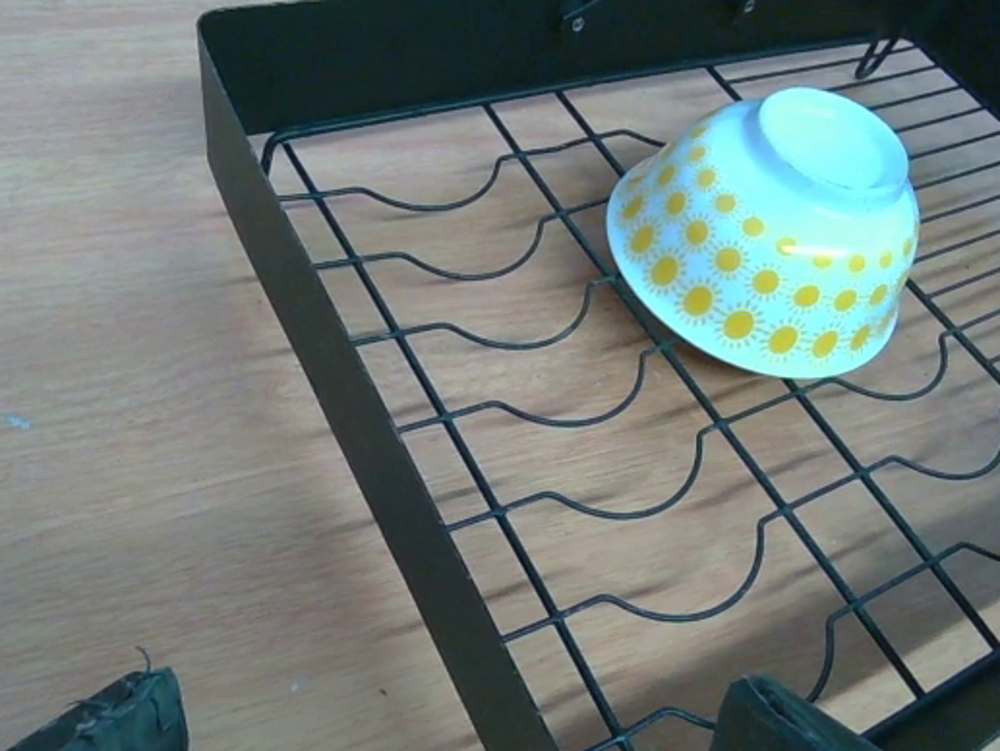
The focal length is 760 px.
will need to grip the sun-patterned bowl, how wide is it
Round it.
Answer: Around 0.11 m.
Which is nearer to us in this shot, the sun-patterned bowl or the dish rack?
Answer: The sun-patterned bowl.
